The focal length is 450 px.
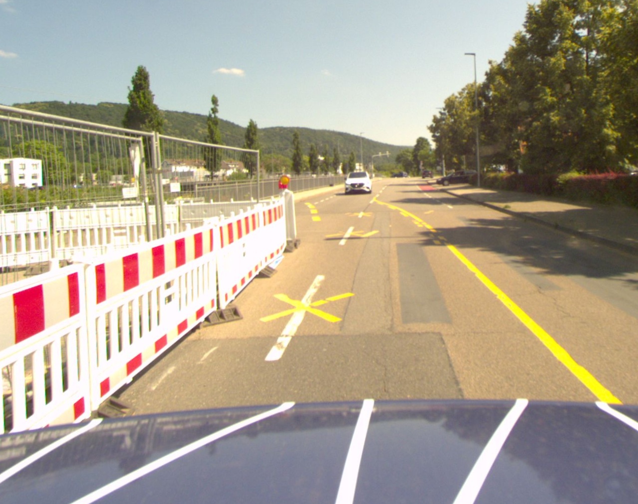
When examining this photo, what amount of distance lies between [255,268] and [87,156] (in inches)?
127

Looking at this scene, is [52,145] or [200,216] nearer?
[52,145]

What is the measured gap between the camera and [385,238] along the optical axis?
1118 cm

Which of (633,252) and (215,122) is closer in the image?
(633,252)

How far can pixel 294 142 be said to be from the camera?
45.8 metres

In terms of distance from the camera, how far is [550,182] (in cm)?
1869

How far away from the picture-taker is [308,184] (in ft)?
136

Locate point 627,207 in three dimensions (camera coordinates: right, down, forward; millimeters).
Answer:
(9492, -1290, 12910)

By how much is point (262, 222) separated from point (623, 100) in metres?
11.1

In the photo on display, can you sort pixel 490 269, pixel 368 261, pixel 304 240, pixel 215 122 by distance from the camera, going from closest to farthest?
pixel 490 269, pixel 368 261, pixel 304 240, pixel 215 122

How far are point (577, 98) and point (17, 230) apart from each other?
20.3m

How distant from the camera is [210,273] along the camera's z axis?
507 cm

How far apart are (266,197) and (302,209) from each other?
7985 mm

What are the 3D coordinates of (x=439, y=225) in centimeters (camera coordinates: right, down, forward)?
(362, -79, 1323)

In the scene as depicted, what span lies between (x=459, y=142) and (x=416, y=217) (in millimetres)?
34778

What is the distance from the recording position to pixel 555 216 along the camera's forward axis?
13251mm

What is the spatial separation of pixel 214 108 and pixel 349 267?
66.2 feet

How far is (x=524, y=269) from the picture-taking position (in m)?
7.39

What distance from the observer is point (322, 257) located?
9.24m

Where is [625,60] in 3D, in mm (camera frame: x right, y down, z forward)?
(8911, -5453, 11519)

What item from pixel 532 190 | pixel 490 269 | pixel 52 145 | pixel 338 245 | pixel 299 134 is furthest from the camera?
pixel 299 134

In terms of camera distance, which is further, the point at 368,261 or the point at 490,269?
the point at 368,261

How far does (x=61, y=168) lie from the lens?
3487mm
